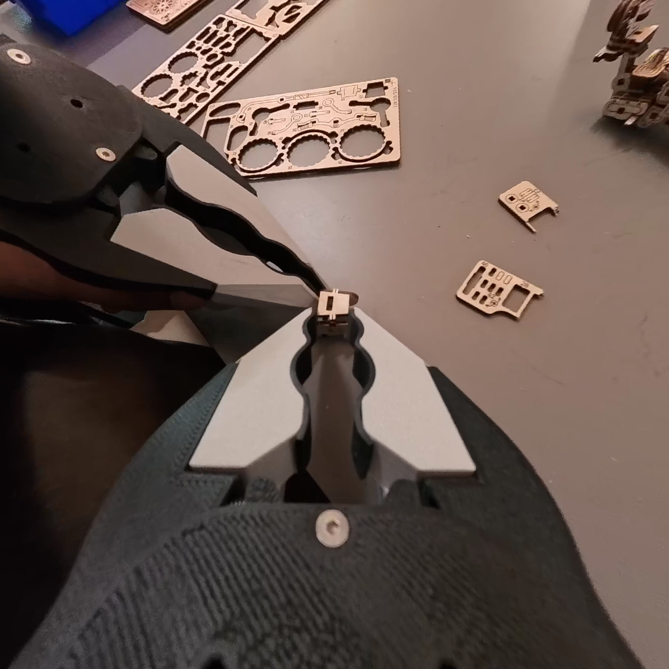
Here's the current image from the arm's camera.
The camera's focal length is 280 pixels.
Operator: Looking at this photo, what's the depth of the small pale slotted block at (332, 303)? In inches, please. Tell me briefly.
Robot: The z-distance from the camera to the small pale slotted block at (332, 303) is 6.1 in.
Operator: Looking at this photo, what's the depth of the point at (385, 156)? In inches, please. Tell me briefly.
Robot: The z-distance from the camera to the point at (385, 156) is 7.9 in.
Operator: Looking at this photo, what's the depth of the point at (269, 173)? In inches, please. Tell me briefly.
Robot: The z-distance from the camera to the point at (269, 173) is 8.4 in.
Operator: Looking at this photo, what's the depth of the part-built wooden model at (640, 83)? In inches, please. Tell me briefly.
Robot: The z-distance from the camera to the part-built wooden model at (640, 83) is 6.5 in.
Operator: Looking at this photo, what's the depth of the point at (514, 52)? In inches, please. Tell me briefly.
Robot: The z-distance from the camera to the point at (514, 52) is 8.6 in.
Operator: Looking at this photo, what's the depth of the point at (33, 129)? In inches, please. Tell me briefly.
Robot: The z-distance from the camera to the point at (33, 129) is 3.9 in.
